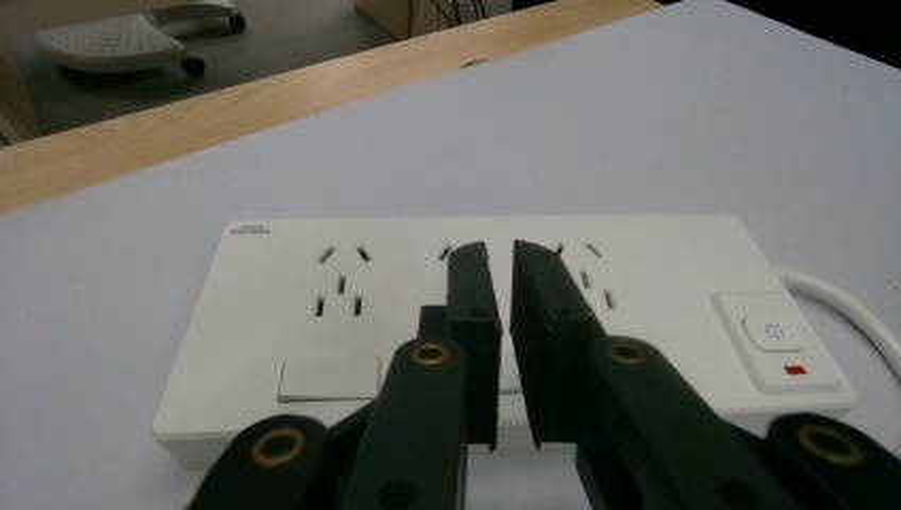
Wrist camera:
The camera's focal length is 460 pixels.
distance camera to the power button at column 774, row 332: 15.3 centimeters
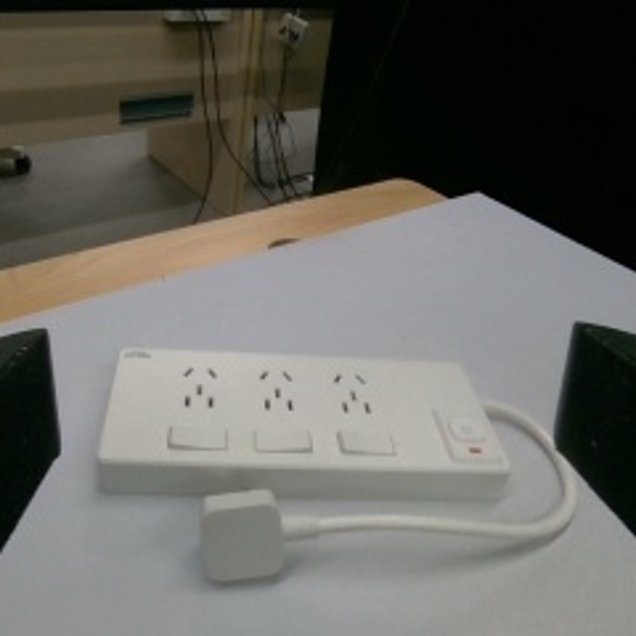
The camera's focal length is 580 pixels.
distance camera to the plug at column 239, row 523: 24.7 centimeters
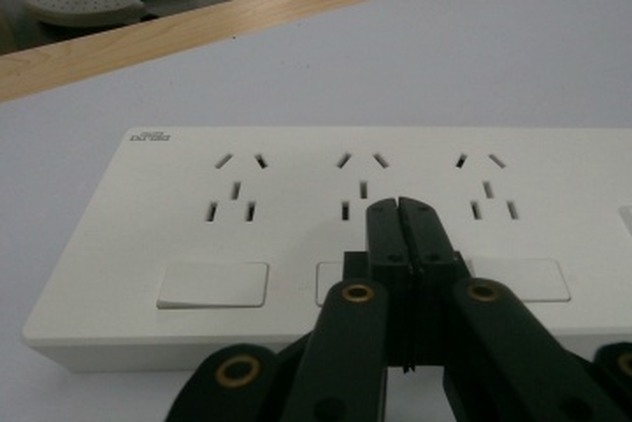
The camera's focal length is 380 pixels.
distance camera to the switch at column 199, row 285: 10.7 centimeters
